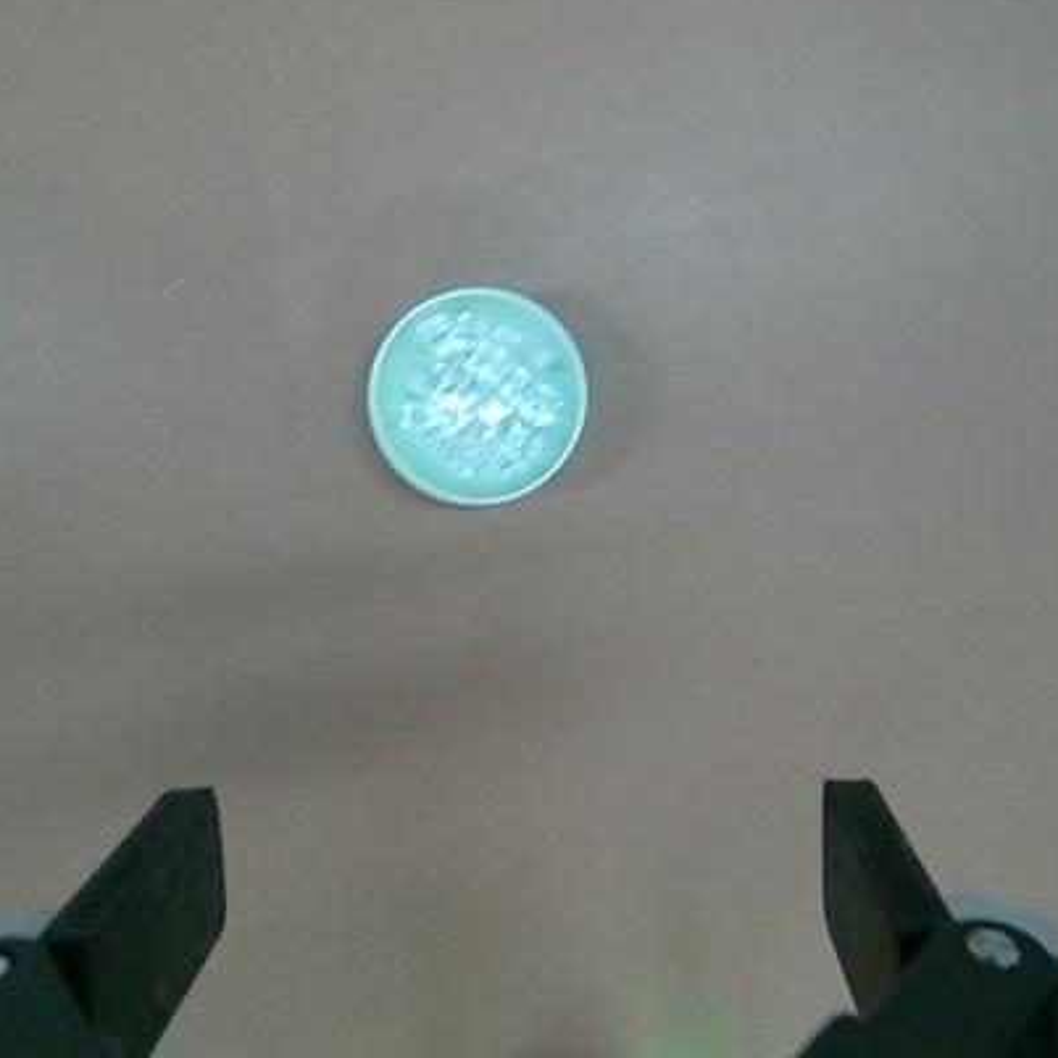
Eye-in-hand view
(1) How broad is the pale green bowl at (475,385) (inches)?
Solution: 5.4 in
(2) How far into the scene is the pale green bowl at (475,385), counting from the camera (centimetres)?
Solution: 66.0 cm
